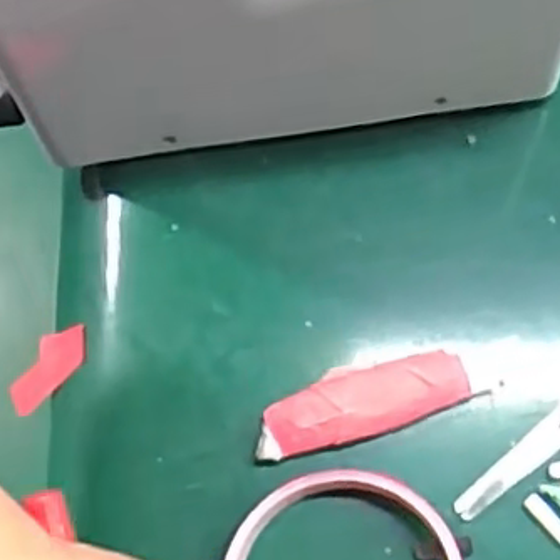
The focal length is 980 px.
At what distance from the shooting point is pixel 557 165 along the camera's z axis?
39.9 cm

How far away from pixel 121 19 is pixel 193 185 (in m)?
0.10

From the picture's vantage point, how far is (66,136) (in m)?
0.38

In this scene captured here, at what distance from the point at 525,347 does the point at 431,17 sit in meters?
0.13

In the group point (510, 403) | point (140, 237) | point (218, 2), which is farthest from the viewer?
point (140, 237)

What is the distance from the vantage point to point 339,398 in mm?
360

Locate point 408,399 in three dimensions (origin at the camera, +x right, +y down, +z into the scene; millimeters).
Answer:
(48, 45, 362)

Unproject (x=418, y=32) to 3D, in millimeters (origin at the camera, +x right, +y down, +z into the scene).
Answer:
(49, -87, 345)

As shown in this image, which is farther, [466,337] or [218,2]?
[466,337]

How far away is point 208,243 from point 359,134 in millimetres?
79

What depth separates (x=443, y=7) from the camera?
0.33m

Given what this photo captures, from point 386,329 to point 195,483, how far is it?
9.3 centimetres

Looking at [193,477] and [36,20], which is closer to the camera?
[36,20]

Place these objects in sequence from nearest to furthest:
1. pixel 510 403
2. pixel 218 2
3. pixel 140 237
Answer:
pixel 218 2 → pixel 510 403 → pixel 140 237

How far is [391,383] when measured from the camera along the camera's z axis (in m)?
0.36

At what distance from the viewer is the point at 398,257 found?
38.9 cm

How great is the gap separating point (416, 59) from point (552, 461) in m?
0.16

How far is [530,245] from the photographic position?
15.23 inches

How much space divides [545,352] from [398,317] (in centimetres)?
5.8

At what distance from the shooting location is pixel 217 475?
36.5 cm

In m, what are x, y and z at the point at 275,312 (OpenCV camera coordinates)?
(-0.002, 0.013, 0.382)

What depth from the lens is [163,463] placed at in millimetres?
368
